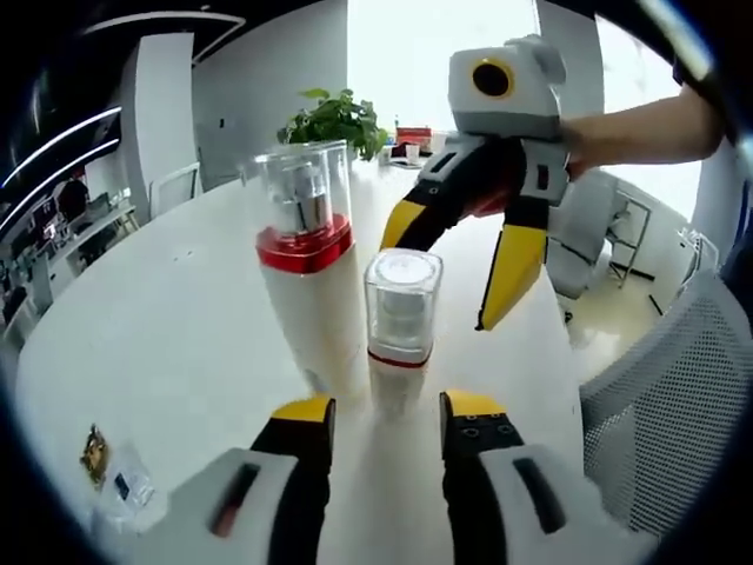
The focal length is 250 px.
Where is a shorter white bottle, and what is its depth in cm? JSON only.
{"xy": [404, 277], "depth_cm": 9.1}
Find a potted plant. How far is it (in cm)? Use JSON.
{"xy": [338, 118], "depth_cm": 67.5}
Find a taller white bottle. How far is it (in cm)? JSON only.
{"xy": [304, 246], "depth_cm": 9.4}
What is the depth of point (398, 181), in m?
0.720
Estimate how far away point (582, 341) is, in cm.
110.8
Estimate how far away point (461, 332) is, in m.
0.225
